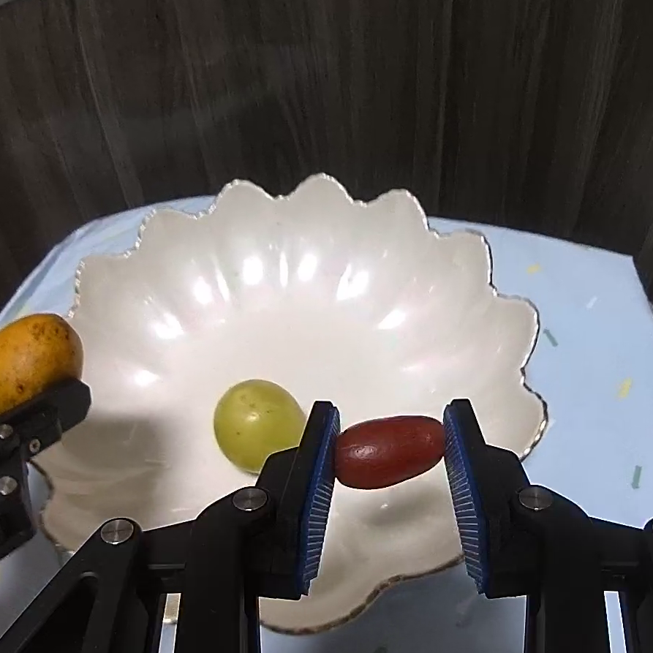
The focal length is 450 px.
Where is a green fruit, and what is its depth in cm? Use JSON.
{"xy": [258, 422], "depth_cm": 20.3}
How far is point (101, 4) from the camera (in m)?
0.312
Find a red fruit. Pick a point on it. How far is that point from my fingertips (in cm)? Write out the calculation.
Where the fingertips would meet: at (392, 420), depth ≈ 12.9 cm
Red fruit: at (390, 451), depth ≈ 10.6 cm
Ahead = object depth - fingertip depth = 10.6 - 12.9 = -2.3 cm
Right of the fingertips ≈ -0.1 cm
Down from the fingertips ≈ 0.2 cm
Total distance = √(ahead² + right² + down²) = √((-2.3)² + (-0.1)² + 0.2²) = 2.3 cm
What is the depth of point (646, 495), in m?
0.207
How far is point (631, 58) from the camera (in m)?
0.299
